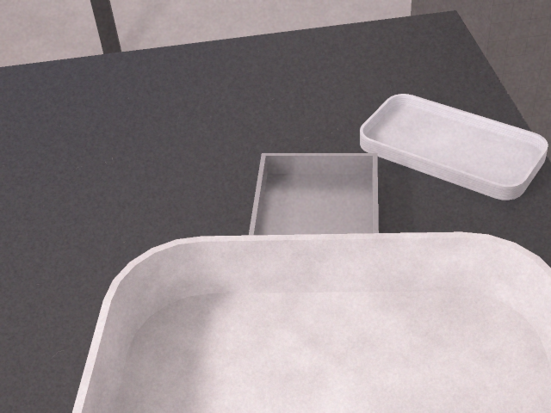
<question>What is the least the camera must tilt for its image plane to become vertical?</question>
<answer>Approximately 42 deg.</answer>
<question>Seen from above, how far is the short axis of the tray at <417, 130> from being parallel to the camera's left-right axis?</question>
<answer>Approximately 51 deg.</answer>
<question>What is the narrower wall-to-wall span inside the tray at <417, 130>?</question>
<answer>Approximately 0.070 m.</answer>
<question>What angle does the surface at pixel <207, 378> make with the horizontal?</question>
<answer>Approximately 0 deg.</answer>
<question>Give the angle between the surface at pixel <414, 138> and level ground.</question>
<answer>Approximately 0 deg.</answer>
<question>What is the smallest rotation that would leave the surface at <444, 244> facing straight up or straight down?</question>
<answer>Approximately 90 deg.</answer>
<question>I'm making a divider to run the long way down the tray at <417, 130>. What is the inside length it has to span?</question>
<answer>Approximately 0.137 m.</answer>
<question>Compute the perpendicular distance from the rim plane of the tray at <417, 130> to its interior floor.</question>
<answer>Approximately 0.011 m.</answer>
